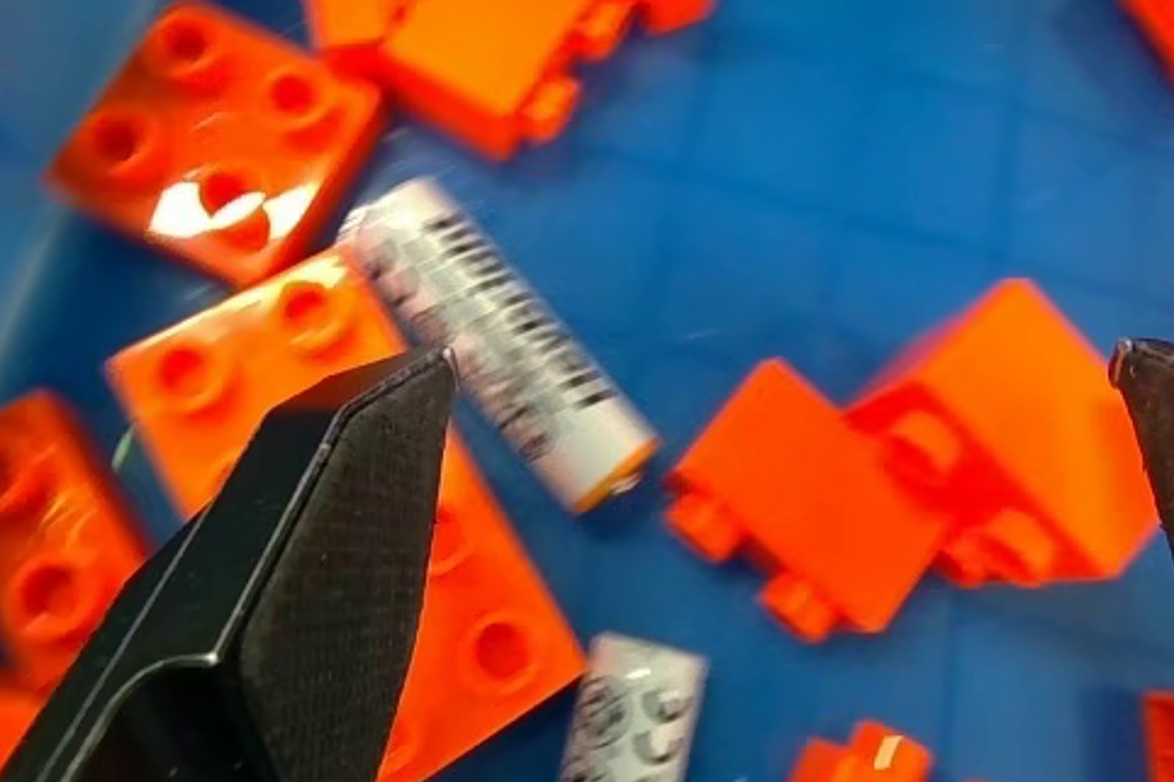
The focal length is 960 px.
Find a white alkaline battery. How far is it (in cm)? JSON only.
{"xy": [442, 274], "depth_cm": 13.1}
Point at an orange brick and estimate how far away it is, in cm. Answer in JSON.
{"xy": [35, 522], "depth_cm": 11.0}
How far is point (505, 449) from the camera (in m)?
0.133
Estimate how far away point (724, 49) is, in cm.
15.8
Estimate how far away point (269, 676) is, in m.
0.061
